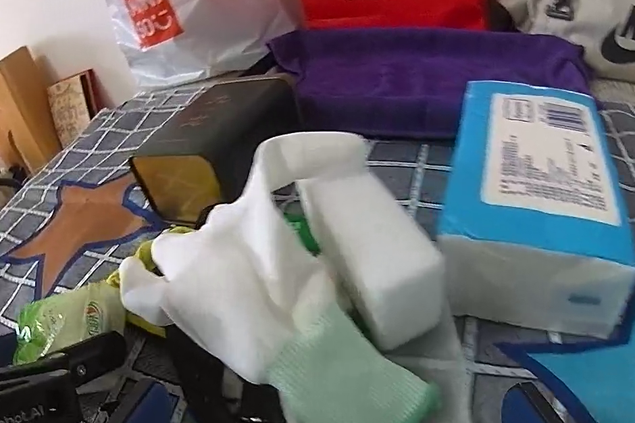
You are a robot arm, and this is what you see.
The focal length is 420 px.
* **the white sponge block end-to-end length (inches):** 2.9
* **the white sponge block_width (inches):** 1.4
* **camera range to the purple towel at 362,80 (inches):** 15.9
